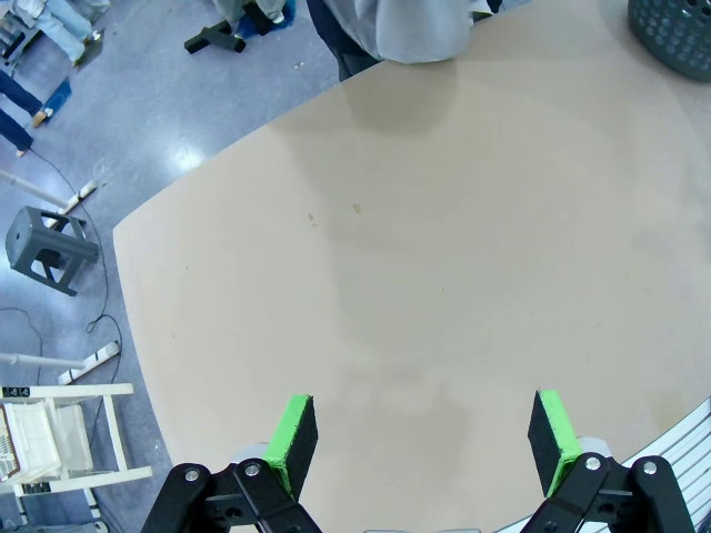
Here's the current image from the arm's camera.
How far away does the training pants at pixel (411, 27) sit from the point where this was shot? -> 42.8 centimeters.
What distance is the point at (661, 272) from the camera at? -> 36.1 centimeters.
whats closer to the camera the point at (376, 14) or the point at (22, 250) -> The point at (376, 14).
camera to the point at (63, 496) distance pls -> 152.0 centimeters.
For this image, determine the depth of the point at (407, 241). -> 44.6 centimeters.
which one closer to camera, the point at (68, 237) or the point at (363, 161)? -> The point at (363, 161).
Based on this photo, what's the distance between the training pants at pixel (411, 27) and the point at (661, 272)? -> 41.5 centimeters.
